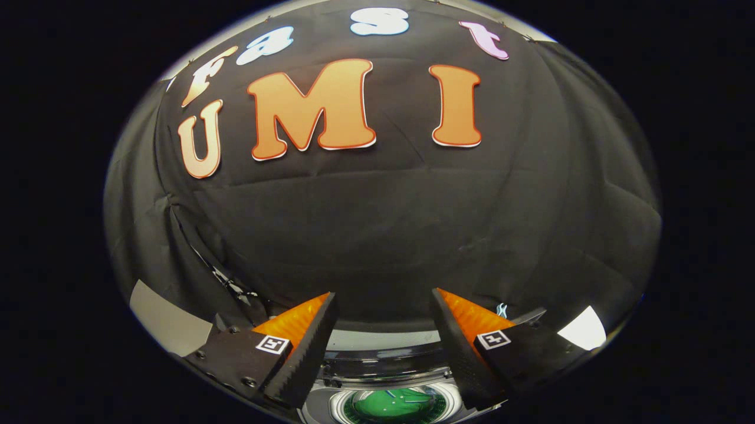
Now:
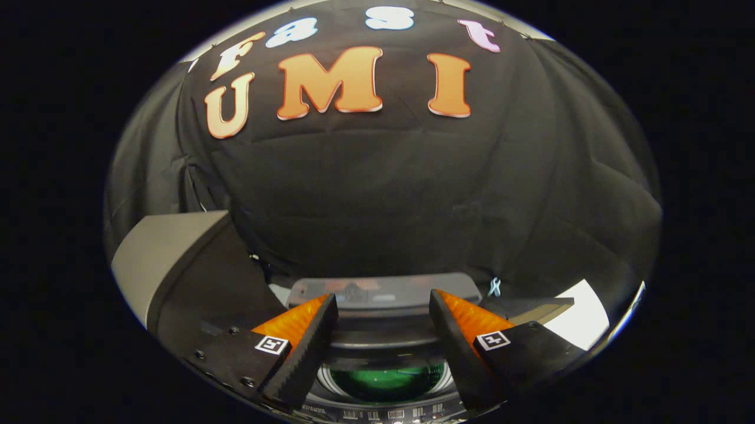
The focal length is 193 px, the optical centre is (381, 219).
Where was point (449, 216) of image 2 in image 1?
[455, 256]
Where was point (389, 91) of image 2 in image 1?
[383, 119]
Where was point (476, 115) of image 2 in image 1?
[487, 141]
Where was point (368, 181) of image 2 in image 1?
[366, 229]
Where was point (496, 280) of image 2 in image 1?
[503, 305]
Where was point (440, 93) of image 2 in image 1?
[446, 118]
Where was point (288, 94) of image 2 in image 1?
[261, 128]
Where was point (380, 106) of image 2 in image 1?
[373, 140]
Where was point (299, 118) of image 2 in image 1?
[278, 159]
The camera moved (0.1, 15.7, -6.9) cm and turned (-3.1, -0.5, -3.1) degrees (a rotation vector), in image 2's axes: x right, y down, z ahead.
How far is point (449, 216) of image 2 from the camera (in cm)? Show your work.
Match in image 1: (455, 256)
Lens distortion: too large to triangulate
Depth by eye ≈ 77.0 cm
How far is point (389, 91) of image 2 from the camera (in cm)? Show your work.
Match in image 1: (383, 119)
Lens distortion: too large to triangulate
Depth by eye ≈ 50.4 cm
